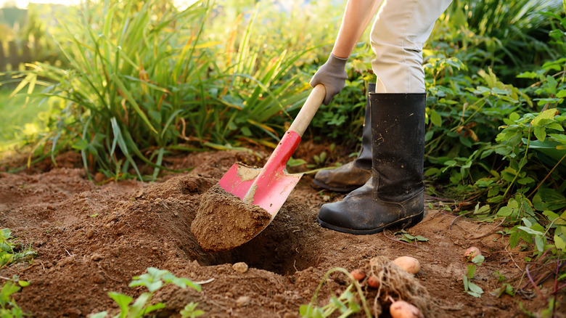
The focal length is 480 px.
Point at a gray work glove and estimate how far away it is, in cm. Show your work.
Position in the image: (331, 77)
Opposite edges: (323, 103), (337, 57)
Apparent size = sqrt((337 - 323)^2 + (103 - 57)^2) = 48 px
Real size: about 13.0 cm
Distance from the camera = focal length * real size / apparent size = 480 * 13.0 / 48 = 130.0 cm
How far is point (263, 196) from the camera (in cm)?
122.2
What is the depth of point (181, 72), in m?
1.876
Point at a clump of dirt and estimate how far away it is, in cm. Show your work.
Position in the image: (226, 221)
Opposite edges: (192, 223), (271, 218)
Apparent size = sqrt((271 - 192)^2 + (223 - 218)^2) = 79 px
Real size: about 18.5 cm
Distance from the camera = focal length * real size / apparent size = 480 * 18.5 / 79 = 112.4 cm
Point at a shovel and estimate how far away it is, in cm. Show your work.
Position in the image: (275, 167)
Opposite edges: (246, 202), (324, 88)
Apparent size = sqrt((324 - 246)^2 + (202 - 88)^2) = 138 px
Real size: about 36.5 cm
Distance from the camera = focal length * real size / apparent size = 480 * 36.5 / 138 = 127.0 cm
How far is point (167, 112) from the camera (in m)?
1.801
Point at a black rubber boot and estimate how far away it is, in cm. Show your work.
Position in the image: (387, 171)
Opposite edges: (363, 234), (416, 94)
Apparent size = sqrt((416 - 363)^2 + (234 - 94)^2) = 150 px
Real size: about 38.0 cm
Distance from the camera = focal length * real size / apparent size = 480 * 38.0 / 150 = 121.6 cm
